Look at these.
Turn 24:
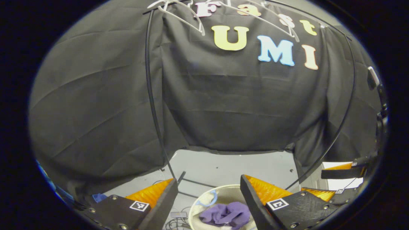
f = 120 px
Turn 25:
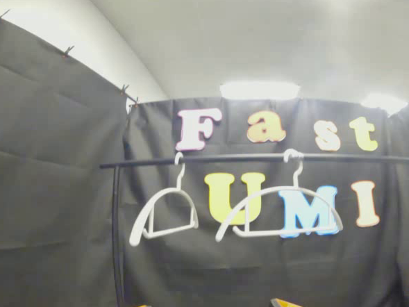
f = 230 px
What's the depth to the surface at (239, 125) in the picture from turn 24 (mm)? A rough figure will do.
~1080 mm.
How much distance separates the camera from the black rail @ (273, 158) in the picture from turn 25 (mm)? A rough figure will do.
~513 mm.
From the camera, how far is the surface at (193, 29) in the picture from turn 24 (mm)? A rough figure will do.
~845 mm.
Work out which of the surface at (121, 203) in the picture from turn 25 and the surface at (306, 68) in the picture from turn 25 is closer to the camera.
The surface at (121, 203) in the picture from turn 25.
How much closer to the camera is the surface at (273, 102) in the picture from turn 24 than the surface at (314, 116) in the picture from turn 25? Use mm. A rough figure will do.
359 mm.
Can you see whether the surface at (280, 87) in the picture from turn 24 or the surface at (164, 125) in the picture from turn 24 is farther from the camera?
The surface at (164, 125) in the picture from turn 24.
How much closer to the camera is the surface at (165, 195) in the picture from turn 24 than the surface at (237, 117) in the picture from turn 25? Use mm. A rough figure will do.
1299 mm.
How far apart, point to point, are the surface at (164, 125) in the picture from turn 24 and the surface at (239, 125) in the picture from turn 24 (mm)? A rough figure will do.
~738 mm.
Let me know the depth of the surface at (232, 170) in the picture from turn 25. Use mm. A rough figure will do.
~1237 mm.
